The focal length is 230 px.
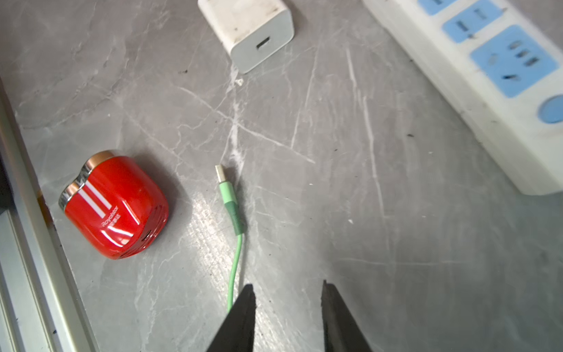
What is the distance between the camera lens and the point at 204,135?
0.191 metres

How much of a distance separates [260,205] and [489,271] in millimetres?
150

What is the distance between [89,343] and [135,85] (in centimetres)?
19.8

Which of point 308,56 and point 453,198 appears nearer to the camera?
point 453,198

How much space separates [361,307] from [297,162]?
0.325ft

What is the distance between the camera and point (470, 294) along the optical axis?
0.139 metres

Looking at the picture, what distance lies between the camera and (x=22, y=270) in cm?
20.6

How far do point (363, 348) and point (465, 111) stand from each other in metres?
0.149

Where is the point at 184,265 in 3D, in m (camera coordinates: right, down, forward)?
(-0.071, 0.061, 0.178)

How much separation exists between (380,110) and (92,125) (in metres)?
0.250

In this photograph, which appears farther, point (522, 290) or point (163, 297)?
point (163, 297)

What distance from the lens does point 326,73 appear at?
179mm

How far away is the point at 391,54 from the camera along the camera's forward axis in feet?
0.560

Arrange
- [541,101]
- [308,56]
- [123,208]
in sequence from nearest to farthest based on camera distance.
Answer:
[541,101]
[123,208]
[308,56]

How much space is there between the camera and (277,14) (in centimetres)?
16.0

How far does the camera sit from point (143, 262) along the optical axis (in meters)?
0.185

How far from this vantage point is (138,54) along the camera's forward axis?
0.219 meters

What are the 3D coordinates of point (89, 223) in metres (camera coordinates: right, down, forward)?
(-0.130, 0.030, 0.162)

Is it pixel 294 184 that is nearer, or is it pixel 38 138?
pixel 294 184

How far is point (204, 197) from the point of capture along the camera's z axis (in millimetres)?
183

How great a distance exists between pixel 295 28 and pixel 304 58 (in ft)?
0.095

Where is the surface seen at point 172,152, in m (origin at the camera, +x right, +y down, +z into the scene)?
(-0.090, -0.019, 0.195)

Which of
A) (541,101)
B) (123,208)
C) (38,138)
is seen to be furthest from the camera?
(38,138)
